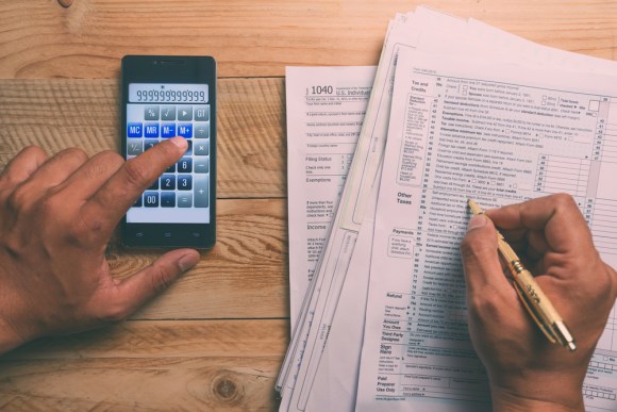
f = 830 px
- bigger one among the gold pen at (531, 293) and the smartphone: smartphone
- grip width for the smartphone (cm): 7.4
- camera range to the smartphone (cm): 66.9
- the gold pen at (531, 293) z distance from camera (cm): 57.7
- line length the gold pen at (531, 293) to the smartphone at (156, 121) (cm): 31.9
